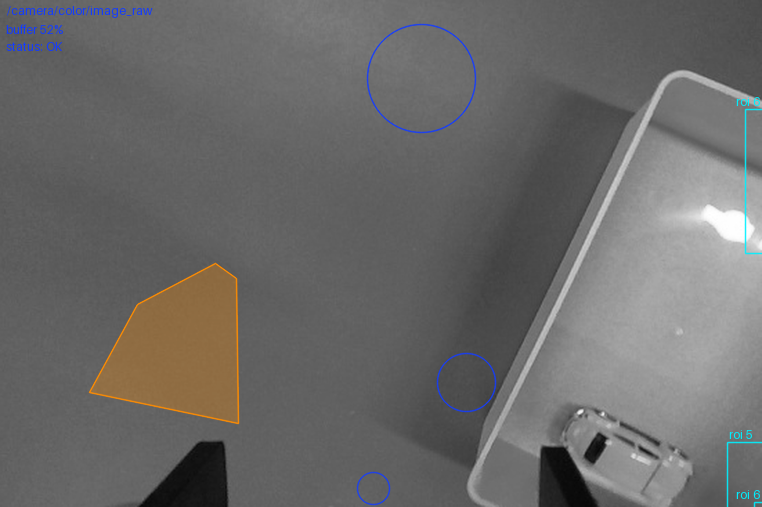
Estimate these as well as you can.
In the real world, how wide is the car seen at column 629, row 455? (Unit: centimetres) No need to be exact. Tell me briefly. Somewhere near 4cm.
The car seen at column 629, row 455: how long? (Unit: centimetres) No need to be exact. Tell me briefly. About 10cm, I think.
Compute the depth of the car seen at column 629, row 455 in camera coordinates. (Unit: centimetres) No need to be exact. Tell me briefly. I'd estimate 43cm.
